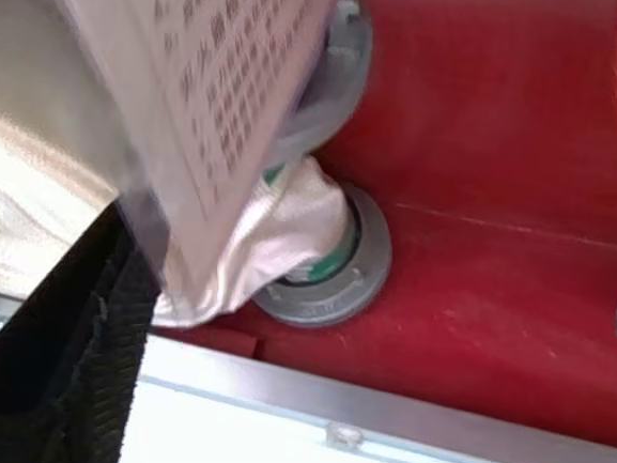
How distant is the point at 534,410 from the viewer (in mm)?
440

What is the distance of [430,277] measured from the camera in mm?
486

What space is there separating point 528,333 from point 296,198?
0.598 feet

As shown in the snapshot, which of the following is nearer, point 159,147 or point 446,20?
point 159,147

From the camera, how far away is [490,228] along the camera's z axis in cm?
49.4

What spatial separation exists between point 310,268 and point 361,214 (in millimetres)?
61

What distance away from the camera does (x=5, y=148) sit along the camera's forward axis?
0.827 feet

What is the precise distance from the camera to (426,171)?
1.502 ft

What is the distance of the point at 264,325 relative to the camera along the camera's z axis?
48.0 centimetres

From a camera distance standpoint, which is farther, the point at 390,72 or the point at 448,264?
the point at 448,264

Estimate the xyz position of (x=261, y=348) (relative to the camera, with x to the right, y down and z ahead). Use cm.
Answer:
(-3.2, 7.8, 47.4)

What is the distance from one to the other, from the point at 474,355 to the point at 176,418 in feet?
0.639

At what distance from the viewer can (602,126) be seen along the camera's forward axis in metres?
0.361

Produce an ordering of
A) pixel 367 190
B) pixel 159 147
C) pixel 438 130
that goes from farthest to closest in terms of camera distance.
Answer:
pixel 367 190, pixel 438 130, pixel 159 147

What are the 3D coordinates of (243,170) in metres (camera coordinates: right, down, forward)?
(-0.013, -0.013, 0.143)

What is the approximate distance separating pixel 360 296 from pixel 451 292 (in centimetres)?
6.6

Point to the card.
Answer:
(204, 6)

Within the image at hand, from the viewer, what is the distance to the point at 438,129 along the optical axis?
16.15 inches
